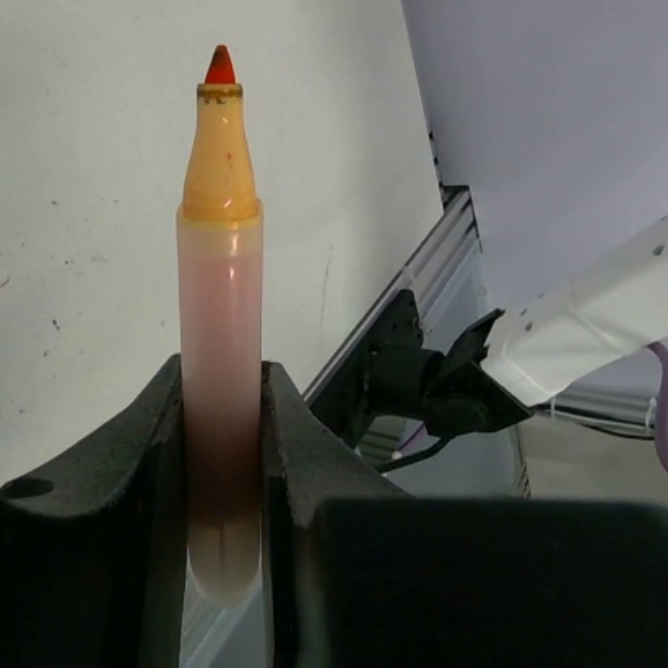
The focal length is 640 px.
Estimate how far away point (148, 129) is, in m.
0.373
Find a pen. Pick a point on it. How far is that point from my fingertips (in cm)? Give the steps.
Where the fingertips would meet: at (230, 372), depth: about 14.9 cm
Pen: at (220, 212), depth: about 10.0 cm
Forward = object depth - fingertip depth = 10.0 - 14.9 = -4.9 cm
Right of the fingertips: about 0.0 cm
Down from the fingertips: about -3.1 cm
Total distance = sqrt(forward^2 + right^2 + down^2) = sqrt((-4.9)^2 + 0.0^2 + (-3.1)^2) = 5.8 cm
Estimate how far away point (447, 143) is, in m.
0.724
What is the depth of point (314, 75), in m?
0.498
